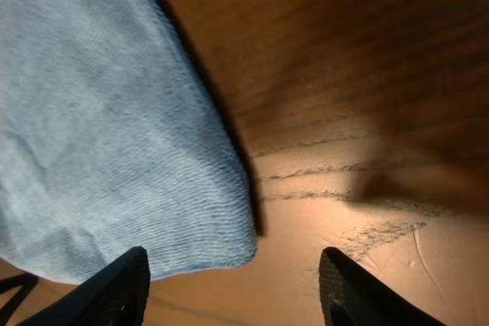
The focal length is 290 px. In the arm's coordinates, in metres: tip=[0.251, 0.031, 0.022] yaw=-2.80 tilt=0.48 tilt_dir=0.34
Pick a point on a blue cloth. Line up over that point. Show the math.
Blue cloth: pixel (87, 143)
Spot straight below the gripper: (270, 213)
Error right in the image ≈ -0.112 m
Error up in the image ≈ 0.011 m
Image right, in the arm's axes = (cos(yaw), sin(yaw)) = (cos(-2.80), sin(-2.80)) = (-0.942, -0.335)
Image up, in the arm's axes = (-sin(yaw), cos(yaw)) = (0.335, -0.942)
Move = error right * image right + error up * image up = -0.112 * (-0.942, -0.335) + 0.011 * (0.335, -0.942) = (0.109, 0.027) m
Goal = tip + move = (0.251, 0.031) + (0.109, 0.027) = (0.360, 0.058) m
Distance to move = sqrt(0.109^2 + 0.027^2) = 0.112 m
Already lined up (within 0.02 m)? 0.112 >= 0.02, so no
